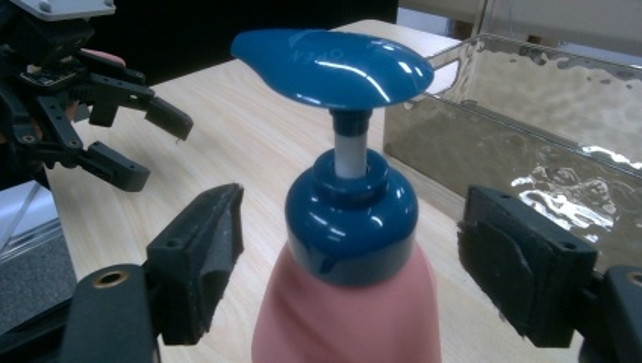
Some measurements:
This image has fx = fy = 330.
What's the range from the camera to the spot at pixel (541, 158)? 19.8 cm
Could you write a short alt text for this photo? A pink bottle with a blue pump top stands between the dark jaws of a gripper, with a clear container behind it.
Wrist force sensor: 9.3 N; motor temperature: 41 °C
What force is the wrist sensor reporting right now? The wrist force sensor is reporting 9.3 N.
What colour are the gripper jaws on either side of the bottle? Black or dark grey
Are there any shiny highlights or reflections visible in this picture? Yes, bright highlights show on the glossy pump top and on the clear container.
